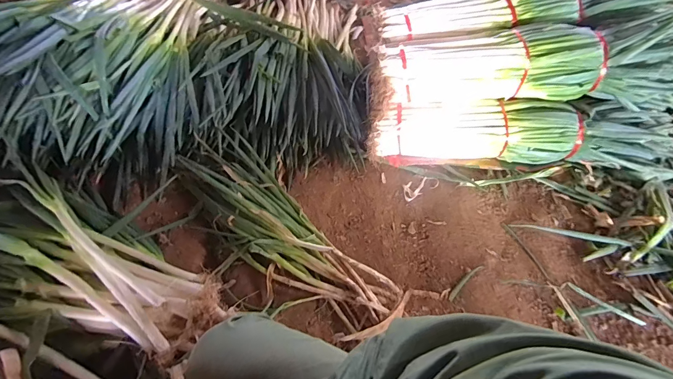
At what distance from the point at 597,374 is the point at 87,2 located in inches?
65.47

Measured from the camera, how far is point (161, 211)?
112.7cm

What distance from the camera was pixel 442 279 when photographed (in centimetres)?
103.0

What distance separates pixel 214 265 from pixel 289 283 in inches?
8.86

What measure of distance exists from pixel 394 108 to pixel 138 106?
853 mm

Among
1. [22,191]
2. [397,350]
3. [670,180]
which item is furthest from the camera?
[670,180]

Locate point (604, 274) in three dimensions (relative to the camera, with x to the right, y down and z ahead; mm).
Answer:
(798, 254, 1044)

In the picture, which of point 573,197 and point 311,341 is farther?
point 573,197

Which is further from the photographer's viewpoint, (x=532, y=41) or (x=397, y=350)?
(x=532, y=41)

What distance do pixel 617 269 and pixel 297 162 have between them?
1055 millimetres

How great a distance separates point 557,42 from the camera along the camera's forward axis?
110.1 centimetres

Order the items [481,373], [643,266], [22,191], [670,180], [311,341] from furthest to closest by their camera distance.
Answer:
[670,180] > [643,266] > [22,191] > [311,341] > [481,373]

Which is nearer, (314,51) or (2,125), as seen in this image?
(2,125)

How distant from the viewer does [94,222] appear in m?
1.008

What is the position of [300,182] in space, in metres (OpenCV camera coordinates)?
(-0.124, -0.025, 1.231)

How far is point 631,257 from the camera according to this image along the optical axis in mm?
1053

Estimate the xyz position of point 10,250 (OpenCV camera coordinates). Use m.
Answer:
(-0.787, 0.149, 0.849)

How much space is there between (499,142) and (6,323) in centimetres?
143.3

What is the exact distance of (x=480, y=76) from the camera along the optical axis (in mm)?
1123

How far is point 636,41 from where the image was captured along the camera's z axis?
102.6 cm

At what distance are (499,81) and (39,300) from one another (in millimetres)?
1404

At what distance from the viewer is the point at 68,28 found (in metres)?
1.105

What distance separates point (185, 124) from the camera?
1170 millimetres
